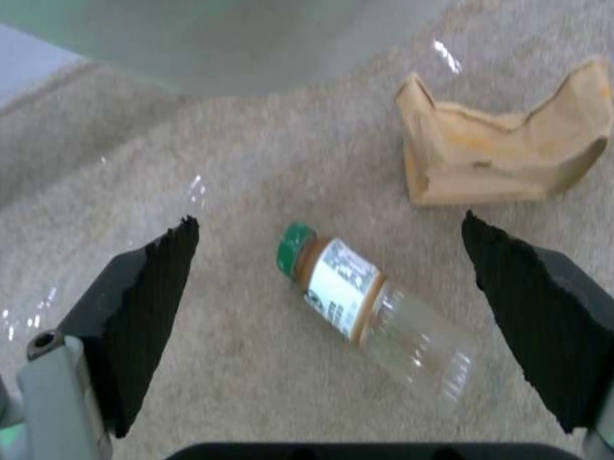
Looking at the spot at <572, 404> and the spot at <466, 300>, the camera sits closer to the spot at <572, 404>.
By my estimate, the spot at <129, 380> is 80 millimetres from the camera.
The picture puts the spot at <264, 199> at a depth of 361 millimetres.
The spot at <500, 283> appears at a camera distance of 106 millimetres.
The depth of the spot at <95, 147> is 428 millimetres.
